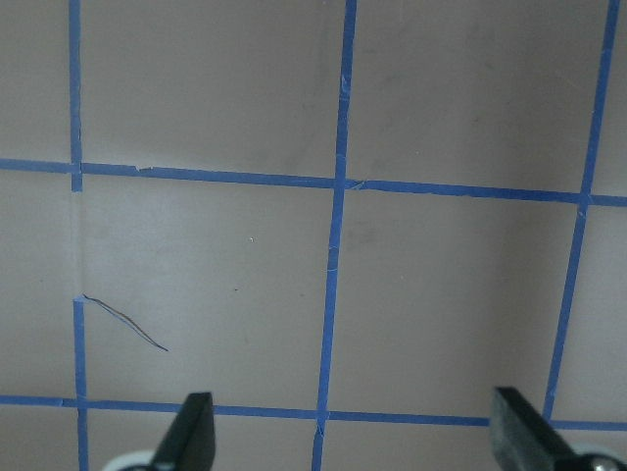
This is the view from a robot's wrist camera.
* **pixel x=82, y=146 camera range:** 42.1 cm
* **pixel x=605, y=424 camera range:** 48.5 cm
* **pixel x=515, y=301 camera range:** 45.8 cm
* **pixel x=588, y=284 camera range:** 45.6 cm
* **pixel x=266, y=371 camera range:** 46.5 cm
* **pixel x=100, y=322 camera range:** 45.1 cm
